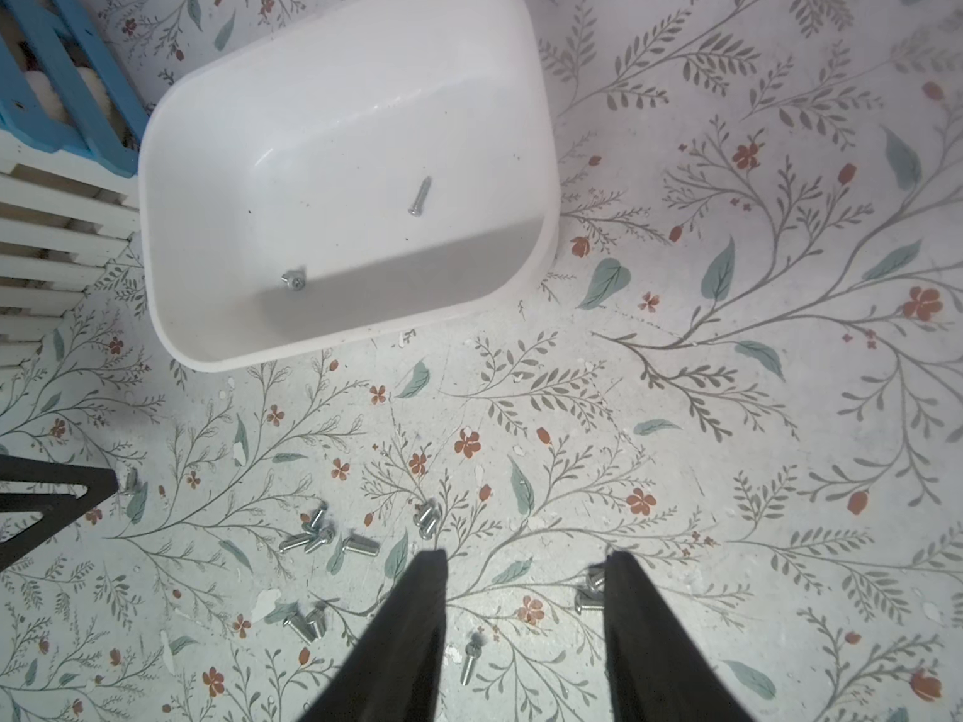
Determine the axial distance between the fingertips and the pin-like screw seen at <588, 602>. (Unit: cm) About 8.8 cm
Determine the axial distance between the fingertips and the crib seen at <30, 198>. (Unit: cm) About 21.7 cm
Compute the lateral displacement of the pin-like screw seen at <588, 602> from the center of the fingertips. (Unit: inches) Right by 1.4 in
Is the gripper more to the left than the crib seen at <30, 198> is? No
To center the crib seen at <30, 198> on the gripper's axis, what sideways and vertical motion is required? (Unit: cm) Left by 32.2 cm / up by 4.0 cm
